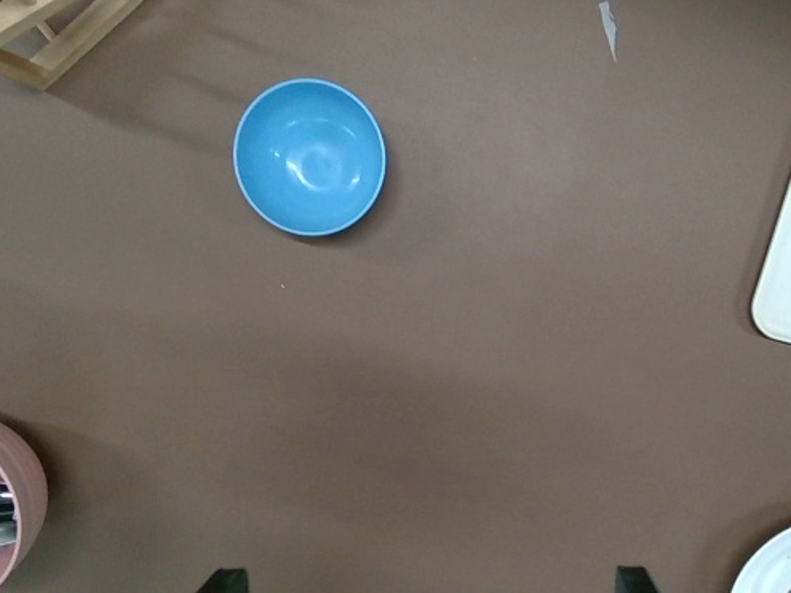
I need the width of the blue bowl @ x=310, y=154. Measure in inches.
Around 5.2 inches, I'd say.
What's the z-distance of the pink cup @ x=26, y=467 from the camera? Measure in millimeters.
It's 583 millimeters away.
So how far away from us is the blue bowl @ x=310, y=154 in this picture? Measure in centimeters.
Somewhere near 57.8 centimeters.
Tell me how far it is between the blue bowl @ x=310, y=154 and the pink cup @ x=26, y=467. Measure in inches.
Close to 15.8 inches.
